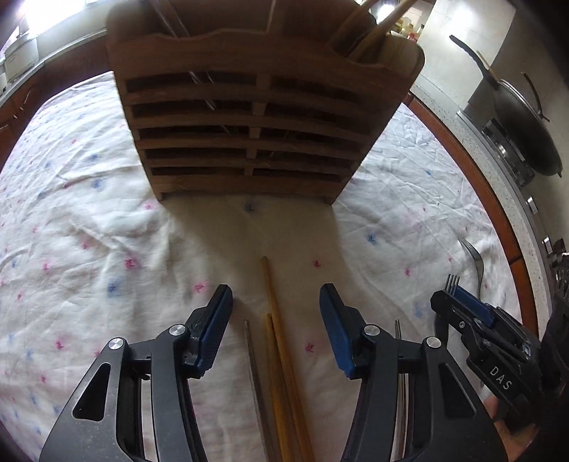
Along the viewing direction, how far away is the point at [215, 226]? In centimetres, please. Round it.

Somewhere near 14 centimetres.

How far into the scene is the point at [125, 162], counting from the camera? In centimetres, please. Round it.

15 centimetres from the camera.

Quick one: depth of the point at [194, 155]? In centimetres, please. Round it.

I'd estimate 12 centimetres.

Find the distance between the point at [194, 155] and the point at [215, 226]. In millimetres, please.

Estimated: 50 millimetres.

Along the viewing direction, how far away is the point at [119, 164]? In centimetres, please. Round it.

That's 15 centimetres.

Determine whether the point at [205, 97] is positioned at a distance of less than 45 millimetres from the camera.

No

